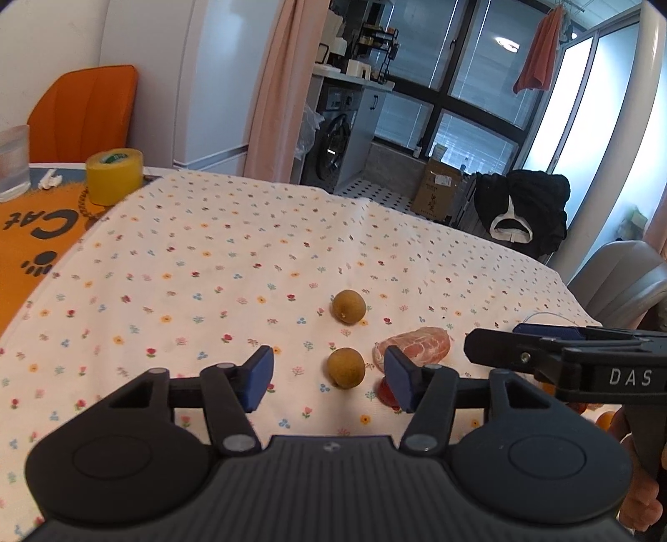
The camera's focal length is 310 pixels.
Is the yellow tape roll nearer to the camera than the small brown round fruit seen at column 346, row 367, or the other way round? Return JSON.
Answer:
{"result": "small brown round fruit"}
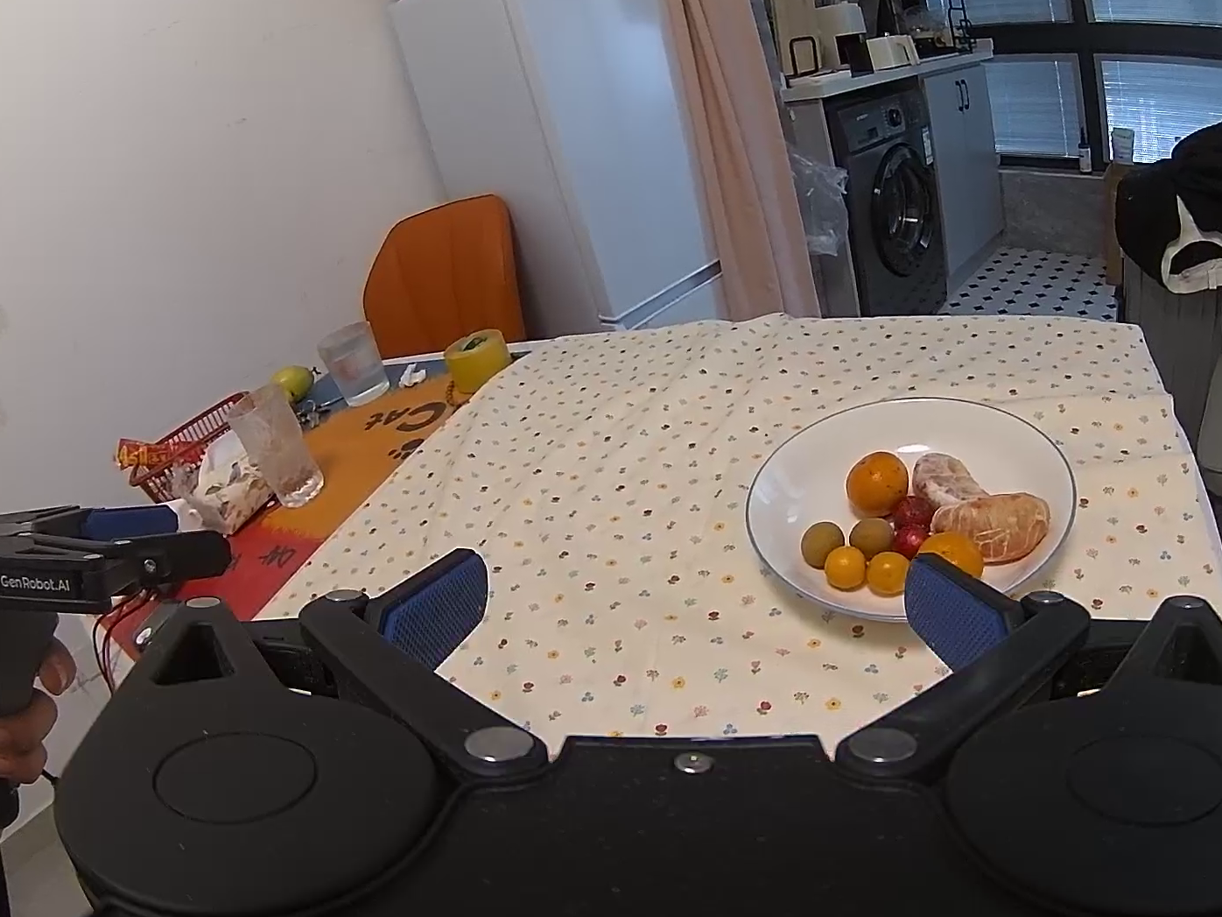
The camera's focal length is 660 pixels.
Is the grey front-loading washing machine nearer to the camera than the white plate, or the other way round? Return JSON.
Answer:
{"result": "white plate"}
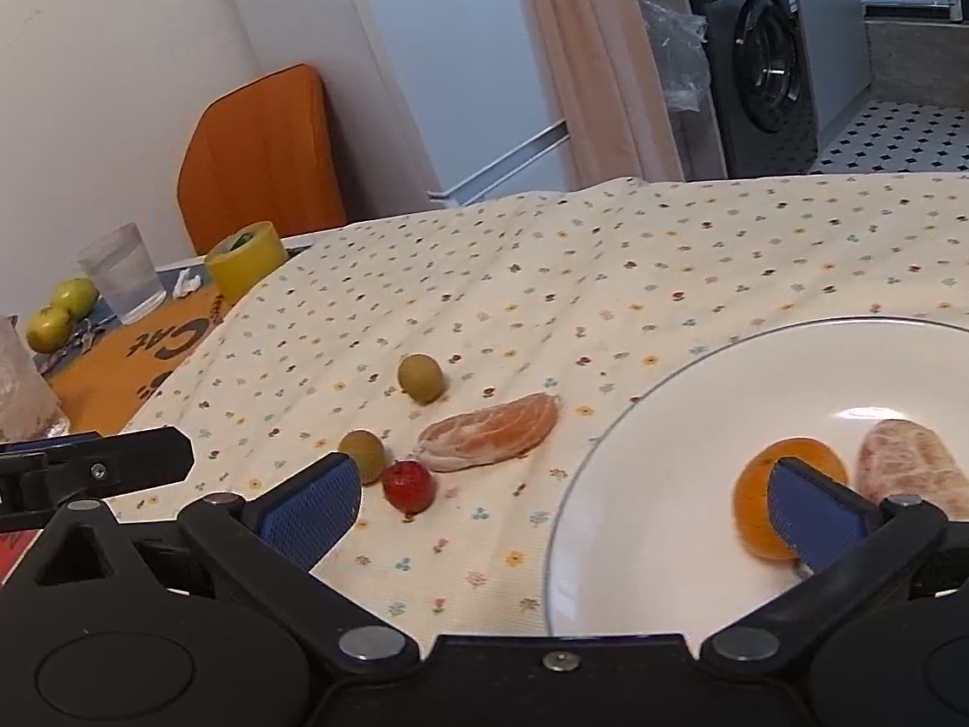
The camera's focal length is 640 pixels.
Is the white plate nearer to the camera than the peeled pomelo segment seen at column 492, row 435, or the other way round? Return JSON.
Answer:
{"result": "white plate"}
